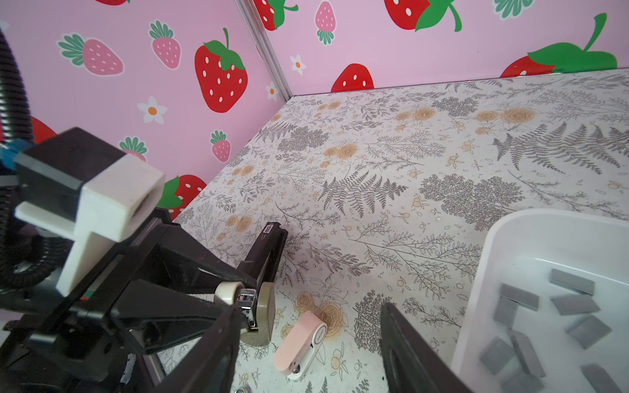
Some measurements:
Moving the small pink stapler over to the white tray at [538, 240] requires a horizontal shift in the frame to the right.
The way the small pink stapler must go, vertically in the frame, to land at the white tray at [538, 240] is up.
